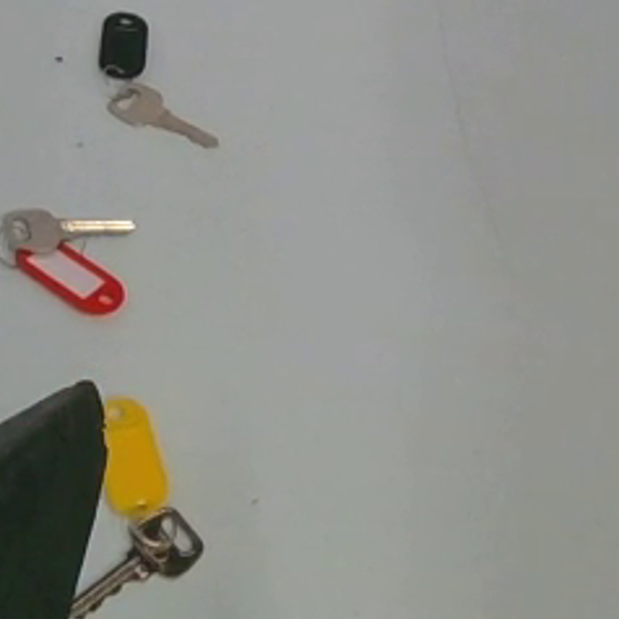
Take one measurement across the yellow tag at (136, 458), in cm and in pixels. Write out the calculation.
True span ~ 4.6 cm
Opposite edges: (136, 401), (136, 518)
Span in the image = 518 - 401 = 117 px
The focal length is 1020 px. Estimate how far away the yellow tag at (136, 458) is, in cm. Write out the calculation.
Distance from the camera = focal length * true span / span in the image = 1020 * 4.6 / 117 = 40.1 cm
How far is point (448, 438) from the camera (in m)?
0.440
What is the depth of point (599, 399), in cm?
48.3
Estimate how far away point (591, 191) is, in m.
0.570
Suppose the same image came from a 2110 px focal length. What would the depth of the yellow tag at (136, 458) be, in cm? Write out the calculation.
Distance from the camera = focal length * true span / span in the image = 2110 * 4.6 / 117 = 83.0 cm
